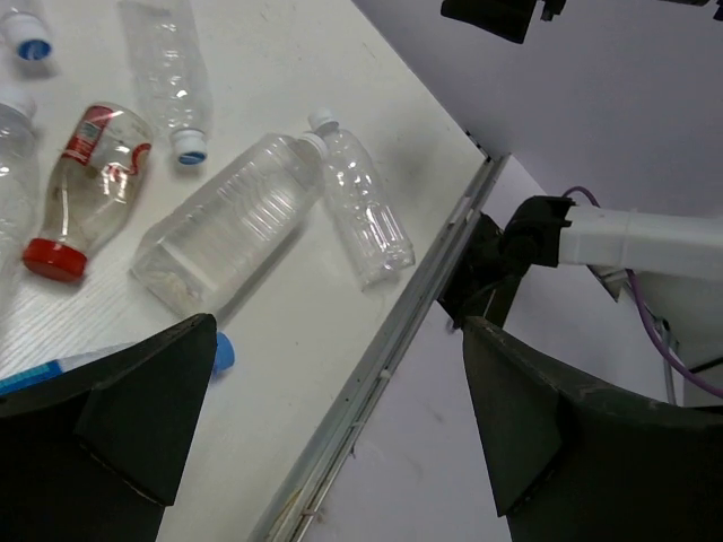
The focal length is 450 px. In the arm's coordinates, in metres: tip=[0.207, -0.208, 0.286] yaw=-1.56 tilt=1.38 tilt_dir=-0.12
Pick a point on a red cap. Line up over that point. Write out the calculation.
Red cap: at (49, 259)
Where the gripper would land: (160, 418)
Error right in the picture ~ -0.104 m
Error up in the picture ~ 0.098 m
Picture right, in the arm's axes = (cos(yaw), sin(yaw)) = (cos(-1.56), sin(-1.56)) = (0.011, -1.000)
Picture up, in the arm's axes = (-sin(yaw), cos(yaw)) = (1.000, 0.011)
Move = error right * picture right + error up * picture up = -0.104 * (0.011, -1.000) + 0.098 * (1.000, 0.011) = (0.097, 0.105) m
New position = tip + move = (0.207, -0.208) + (0.097, 0.105) = (0.304, -0.103) m
Distance to move = sqrt(0.097**2 + 0.105**2) = 0.143 m
Lined up before the move (within 0.02 m)? 0.143 >= 0.02, so no
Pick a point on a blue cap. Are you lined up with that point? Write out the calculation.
Blue cap: at (224, 361)
Where the gripper would land: (160, 418)
Error right in the picture ~ 0.034 m
Error up in the picture ~ 0.044 m
Picture right, in the arm's axes = (cos(yaw), sin(yaw)) = (cos(-1.56), sin(-1.56)) = (0.011, -1.000)
Picture up, in the arm's axes = (-sin(yaw), cos(yaw)) = (1.000, 0.011)
Move = error right * picture right + error up * picture up = 0.034 * (0.011, -1.000) + 0.044 * (1.000, 0.011) = (0.044, -0.034) m
New position = tip + move = (0.207, -0.208) + (0.044, -0.034) = (0.251, -0.242) m
Distance to move = sqrt(0.044**2 + (-0.034)**2) = 0.056 m
Lined up (within 0.02 m)? 0.056 >= 0.02, so no
